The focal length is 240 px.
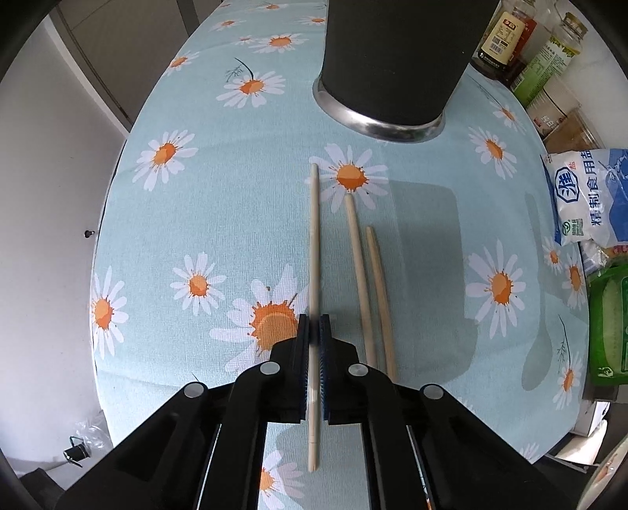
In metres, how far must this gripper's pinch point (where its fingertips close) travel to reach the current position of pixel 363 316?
0.03

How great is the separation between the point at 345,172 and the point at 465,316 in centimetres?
12.3

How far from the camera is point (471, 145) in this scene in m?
0.16

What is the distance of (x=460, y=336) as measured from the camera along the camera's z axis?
0.13 metres

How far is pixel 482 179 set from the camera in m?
0.16

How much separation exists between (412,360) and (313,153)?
0.483 ft

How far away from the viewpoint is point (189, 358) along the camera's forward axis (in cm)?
12.3

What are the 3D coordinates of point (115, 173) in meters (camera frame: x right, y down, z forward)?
(-0.183, -0.081, 0.154)

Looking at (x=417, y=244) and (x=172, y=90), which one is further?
(x=172, y=90)

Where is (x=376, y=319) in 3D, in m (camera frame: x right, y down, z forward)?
(0.035, 0.032, 0.131)

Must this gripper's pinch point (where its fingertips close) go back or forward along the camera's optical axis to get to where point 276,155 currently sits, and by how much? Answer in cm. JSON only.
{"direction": "forward", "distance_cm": 2.4}

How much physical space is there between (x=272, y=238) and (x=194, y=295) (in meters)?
0.06

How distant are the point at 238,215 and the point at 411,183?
0.385 feet

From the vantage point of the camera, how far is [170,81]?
182 mm

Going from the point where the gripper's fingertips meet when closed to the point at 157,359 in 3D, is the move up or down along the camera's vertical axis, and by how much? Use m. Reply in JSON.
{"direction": "down", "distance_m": 0.027}

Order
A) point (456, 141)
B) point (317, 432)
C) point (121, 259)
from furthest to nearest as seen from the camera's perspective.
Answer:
point (456, 141) > point (121, 259) > point (317, 432)

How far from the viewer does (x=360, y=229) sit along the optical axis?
14.3cm

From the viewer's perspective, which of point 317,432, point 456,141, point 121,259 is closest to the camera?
point 317,432

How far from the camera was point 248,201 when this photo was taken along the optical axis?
0.479 feet

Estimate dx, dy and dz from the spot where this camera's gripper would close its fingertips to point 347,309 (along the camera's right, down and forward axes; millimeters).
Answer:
(18, -9, 2)

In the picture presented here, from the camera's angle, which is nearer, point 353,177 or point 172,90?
point 353,177

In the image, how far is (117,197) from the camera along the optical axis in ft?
0.48

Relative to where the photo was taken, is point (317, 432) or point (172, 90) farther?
point (172, 90)

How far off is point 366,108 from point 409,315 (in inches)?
5.64

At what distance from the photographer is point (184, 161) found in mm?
153

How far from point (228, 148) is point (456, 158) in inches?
6.99

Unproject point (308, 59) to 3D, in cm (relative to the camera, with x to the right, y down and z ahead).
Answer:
(-0.7, -21.1, 18.6)
